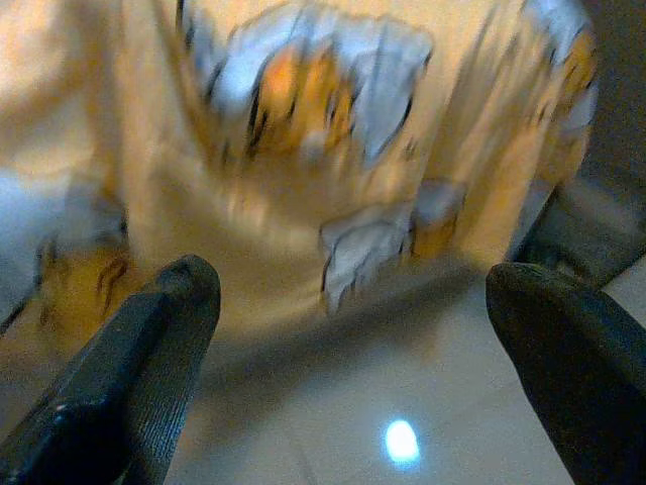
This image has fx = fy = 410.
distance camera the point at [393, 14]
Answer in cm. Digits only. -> 45.2
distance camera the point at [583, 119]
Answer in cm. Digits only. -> 68.8
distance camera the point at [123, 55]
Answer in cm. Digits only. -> 34.5
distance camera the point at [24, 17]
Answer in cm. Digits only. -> 32.6
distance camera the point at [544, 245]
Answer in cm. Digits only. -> 91.9
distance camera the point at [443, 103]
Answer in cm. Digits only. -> 48.4
